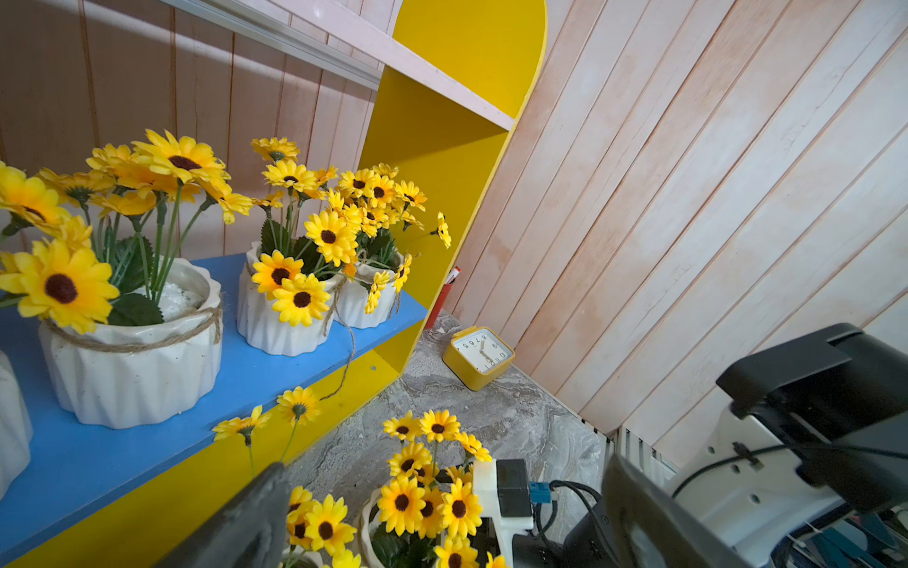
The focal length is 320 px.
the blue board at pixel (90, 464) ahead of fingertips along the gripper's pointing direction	2.5 in.
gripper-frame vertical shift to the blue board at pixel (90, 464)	Down 3.4 in.
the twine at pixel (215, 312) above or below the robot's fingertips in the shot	Above.
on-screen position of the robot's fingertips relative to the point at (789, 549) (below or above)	Above.
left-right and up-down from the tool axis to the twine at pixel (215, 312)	Left 6.3 in, down 1.0 in.
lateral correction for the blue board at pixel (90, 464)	Left.
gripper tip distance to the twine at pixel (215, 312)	8.2 in.
